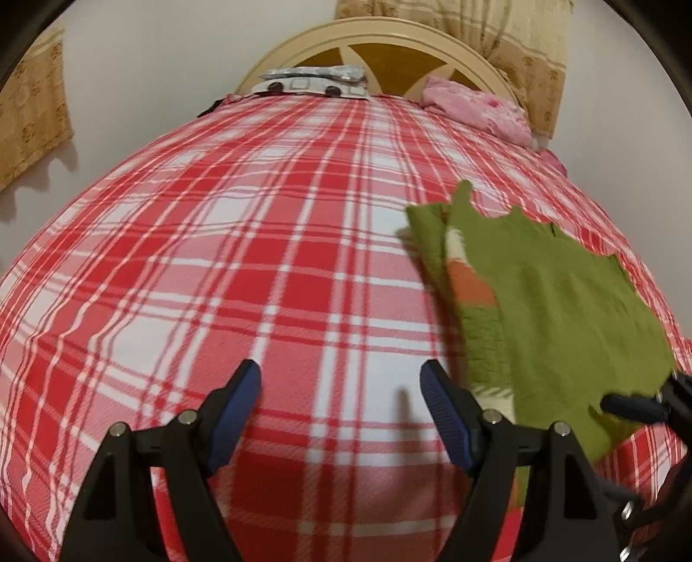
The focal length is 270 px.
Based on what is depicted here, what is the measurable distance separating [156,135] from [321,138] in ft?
4.543

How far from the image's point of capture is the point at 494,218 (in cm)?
24.3

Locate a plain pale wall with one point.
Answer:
(173, 56)

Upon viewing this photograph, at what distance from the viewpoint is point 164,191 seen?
246mm

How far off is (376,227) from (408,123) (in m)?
0.571

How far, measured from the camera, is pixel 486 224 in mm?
231

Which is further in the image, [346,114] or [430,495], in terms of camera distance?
[346,114]

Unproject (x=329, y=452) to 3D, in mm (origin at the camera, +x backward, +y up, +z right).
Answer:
(-103, -68, -4)

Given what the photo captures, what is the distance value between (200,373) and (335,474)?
0.082m

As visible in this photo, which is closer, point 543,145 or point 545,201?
point 545,201

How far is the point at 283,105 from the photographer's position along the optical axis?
0.663 meters

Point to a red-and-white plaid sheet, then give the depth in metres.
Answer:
(268, 276), 0.168 metres

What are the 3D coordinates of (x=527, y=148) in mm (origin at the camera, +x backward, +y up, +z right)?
(-846, 695, 875)

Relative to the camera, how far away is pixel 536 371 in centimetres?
12.9

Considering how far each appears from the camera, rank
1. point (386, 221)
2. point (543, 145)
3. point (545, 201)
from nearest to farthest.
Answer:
point (386, 221) → point (545, 201) → point (543, 145)

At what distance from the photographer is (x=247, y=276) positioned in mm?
167

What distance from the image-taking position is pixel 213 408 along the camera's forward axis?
3.01 inches

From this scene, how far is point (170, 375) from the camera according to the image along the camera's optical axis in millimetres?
115
